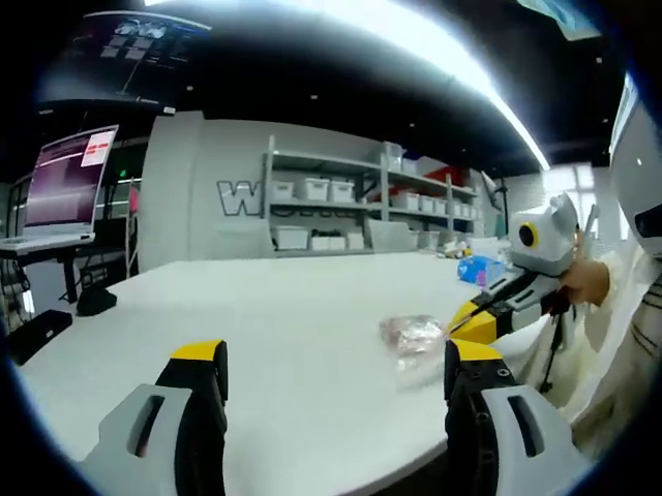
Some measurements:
The estimated depth of the spot at x=465, y=350 from the camera is 3.3 inches.
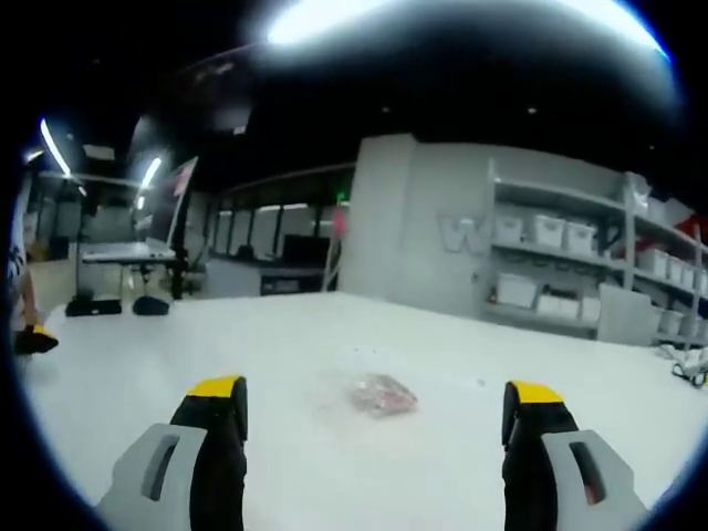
The estimated depth of the spot at x=451, y=395 from the camera is 11.7 inches.
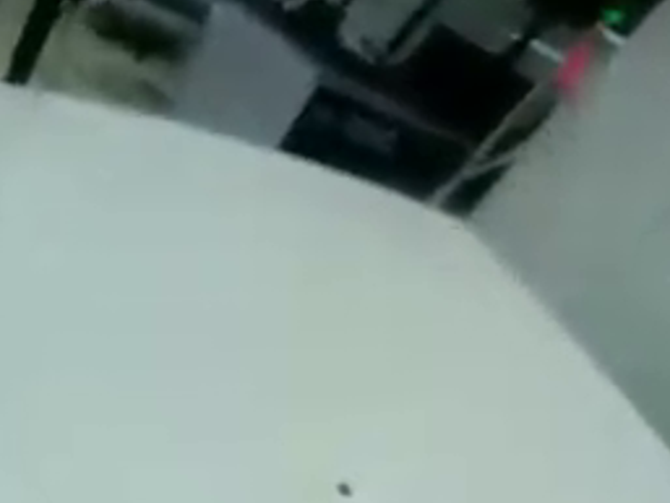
The estimated depth of the spot at x=658, y=371 from the camera is 81.5 inches.
